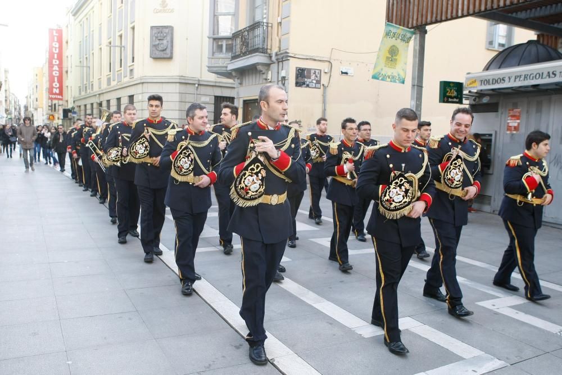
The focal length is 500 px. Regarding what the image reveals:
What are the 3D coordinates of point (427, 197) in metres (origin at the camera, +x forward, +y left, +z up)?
(4.35, -1.27, -0.08)

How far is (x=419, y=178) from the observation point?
4.40m

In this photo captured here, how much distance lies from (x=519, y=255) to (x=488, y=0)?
584 centimetres

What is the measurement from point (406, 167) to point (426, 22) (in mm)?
7757

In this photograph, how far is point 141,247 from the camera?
7750 millimetres

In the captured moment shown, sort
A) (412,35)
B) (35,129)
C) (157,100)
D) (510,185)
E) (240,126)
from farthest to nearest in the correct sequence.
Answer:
(35,129) > (412,35) > (157,100) > (510,185) > (240,126)

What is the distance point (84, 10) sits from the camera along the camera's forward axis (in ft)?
137

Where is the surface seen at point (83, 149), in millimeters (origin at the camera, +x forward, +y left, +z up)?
(14148, 5561, 1060)

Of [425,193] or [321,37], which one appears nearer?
[425,193]

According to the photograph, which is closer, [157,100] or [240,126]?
[240,126]

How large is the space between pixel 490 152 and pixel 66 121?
48627 mm

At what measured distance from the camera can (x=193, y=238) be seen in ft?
19.4

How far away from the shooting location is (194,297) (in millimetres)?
5480

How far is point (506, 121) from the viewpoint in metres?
11.6

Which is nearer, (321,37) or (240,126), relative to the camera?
(240,126)

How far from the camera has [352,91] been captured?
17922 millimetres

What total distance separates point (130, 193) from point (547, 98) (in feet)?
28.4

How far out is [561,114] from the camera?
33.8 ft

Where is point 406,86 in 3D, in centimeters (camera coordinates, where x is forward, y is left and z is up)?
(1919, -477, 384)

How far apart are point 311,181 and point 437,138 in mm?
4623

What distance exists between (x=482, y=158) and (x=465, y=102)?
3.81m

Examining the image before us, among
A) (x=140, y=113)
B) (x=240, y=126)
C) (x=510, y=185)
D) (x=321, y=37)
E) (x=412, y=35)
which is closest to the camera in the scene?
(x=240, y=126)

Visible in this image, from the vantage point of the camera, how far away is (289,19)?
16.5 meters
